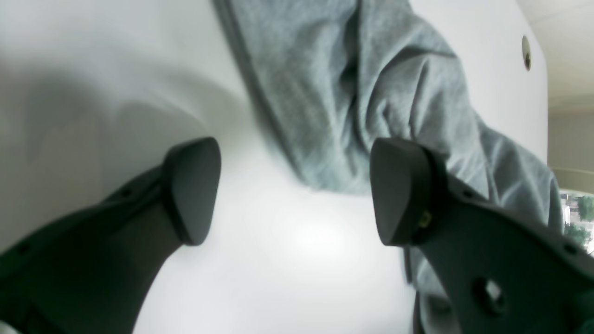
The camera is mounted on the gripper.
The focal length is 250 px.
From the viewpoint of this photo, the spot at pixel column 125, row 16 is 99 mm away.
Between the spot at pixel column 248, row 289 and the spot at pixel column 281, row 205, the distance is 46 mm.
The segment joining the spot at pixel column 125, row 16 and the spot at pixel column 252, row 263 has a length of 122 mm.
